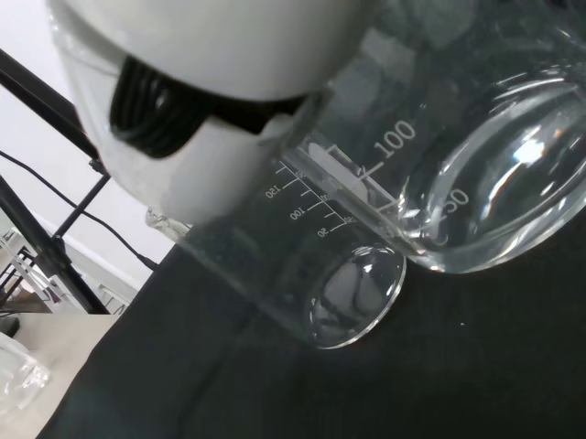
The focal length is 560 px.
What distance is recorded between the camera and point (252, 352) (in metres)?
0.29

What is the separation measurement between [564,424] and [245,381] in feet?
0.54

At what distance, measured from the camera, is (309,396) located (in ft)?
0.77

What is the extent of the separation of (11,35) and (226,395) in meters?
1.54

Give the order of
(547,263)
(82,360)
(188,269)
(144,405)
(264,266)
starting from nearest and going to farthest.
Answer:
(547,263), (264,266), (144,405), (188,269), (82,360)

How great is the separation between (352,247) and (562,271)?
10.8 centimetres

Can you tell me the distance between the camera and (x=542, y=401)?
6.23 inches

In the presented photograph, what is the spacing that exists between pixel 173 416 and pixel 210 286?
0.350 feet

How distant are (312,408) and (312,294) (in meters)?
0.05

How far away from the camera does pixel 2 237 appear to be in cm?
272.1

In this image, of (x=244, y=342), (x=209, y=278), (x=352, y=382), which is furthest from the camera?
(x=209, y=278)

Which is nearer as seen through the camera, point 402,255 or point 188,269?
point 402,255

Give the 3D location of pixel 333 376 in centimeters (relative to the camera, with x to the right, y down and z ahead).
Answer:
(1.6, 6.5, 23.3)

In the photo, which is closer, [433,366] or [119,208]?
[433,366]

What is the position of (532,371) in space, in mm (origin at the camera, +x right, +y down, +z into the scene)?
(70, 45, 167)

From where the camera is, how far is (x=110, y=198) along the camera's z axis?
1.93m

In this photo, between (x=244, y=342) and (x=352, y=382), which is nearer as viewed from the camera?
(x=352, y=382)

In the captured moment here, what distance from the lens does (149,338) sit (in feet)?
1.37

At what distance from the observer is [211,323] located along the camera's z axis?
14.07 inches

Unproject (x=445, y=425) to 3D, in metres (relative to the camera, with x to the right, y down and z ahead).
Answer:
(0.047, 0.064, 0.177)

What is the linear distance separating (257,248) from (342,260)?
0.175 ft

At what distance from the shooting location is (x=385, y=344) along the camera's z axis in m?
0.22

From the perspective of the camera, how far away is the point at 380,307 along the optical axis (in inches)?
9.32
